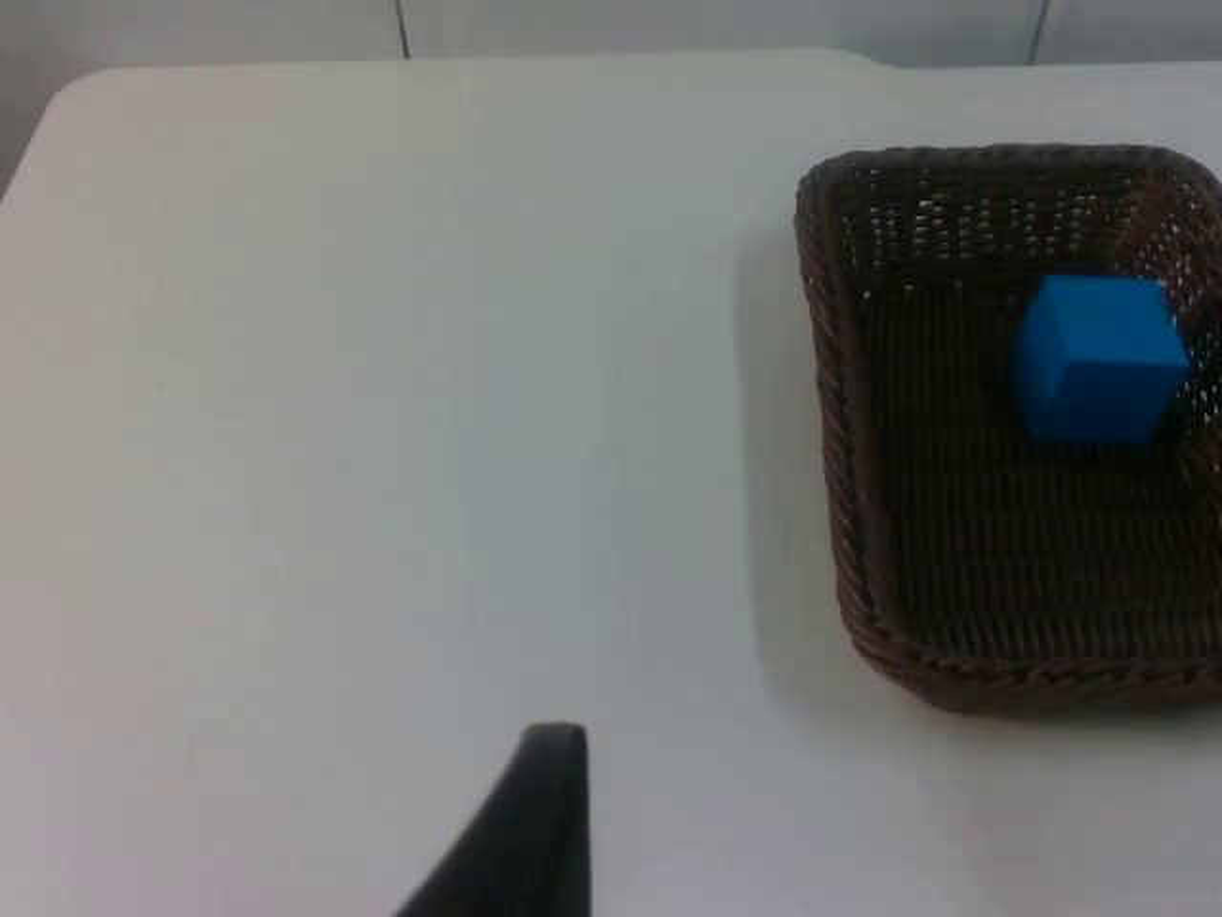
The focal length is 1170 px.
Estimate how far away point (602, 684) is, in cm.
45.2
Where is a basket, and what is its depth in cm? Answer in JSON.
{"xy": [825, 381], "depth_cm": 46.6}
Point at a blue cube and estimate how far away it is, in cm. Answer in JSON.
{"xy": [1096, 360], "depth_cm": 47.0}
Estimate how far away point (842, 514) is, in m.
0.422
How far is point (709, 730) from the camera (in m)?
0.439
